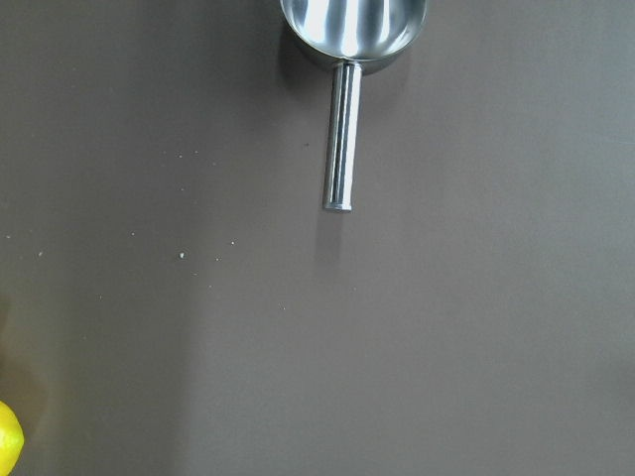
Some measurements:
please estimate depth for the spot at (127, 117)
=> ~32.6 cm
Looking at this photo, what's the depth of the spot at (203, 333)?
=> ~33.4 cm
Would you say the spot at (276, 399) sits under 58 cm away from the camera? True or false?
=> True
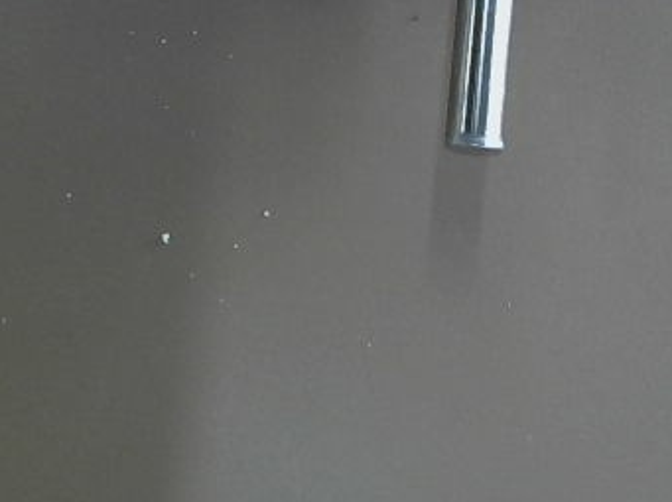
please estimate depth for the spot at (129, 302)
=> ~34.3 cm
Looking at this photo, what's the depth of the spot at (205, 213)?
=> ~34.0 cm
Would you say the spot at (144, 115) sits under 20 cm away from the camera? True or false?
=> False
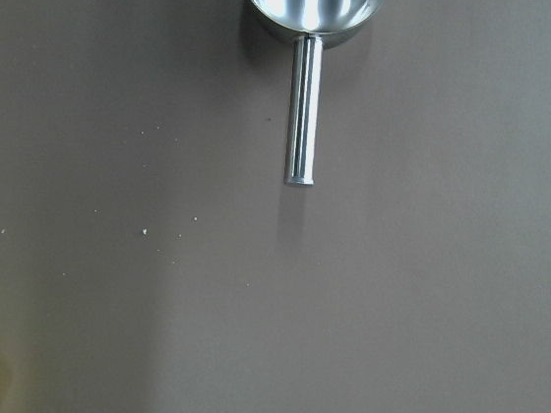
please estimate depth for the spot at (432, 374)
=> ~34.5 cm
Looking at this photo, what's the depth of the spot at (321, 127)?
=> ~33.8 cm
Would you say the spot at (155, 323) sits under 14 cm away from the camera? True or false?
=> False
